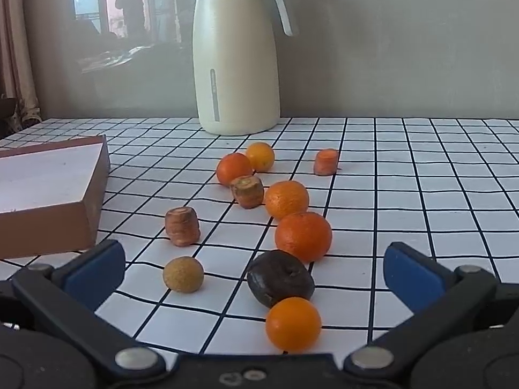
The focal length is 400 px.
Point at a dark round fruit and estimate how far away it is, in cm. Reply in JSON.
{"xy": [279, 276], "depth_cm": 24.2}
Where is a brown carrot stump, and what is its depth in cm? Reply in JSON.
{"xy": [180, 220], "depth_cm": 32.4}
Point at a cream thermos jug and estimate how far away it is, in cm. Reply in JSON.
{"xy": [237, 89], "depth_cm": 59.1}
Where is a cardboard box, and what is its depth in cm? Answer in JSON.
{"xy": [43, 193], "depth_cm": 44.2}
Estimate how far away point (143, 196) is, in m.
0.432
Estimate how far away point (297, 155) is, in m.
0.518
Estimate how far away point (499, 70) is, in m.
0.597
